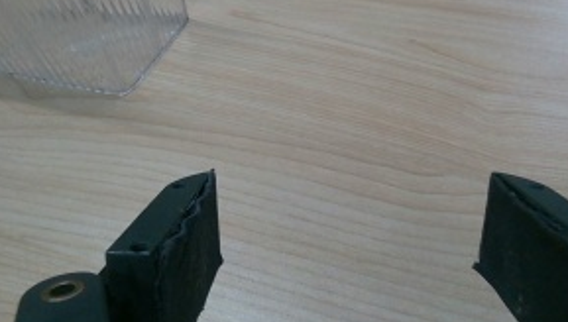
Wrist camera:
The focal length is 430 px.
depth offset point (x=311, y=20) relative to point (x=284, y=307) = 117 millimeters
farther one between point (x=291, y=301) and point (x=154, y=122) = point (x=154, y=122)
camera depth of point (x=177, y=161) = 202 millimeters
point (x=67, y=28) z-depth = 209 millimeters
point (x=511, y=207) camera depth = 86 millimeters
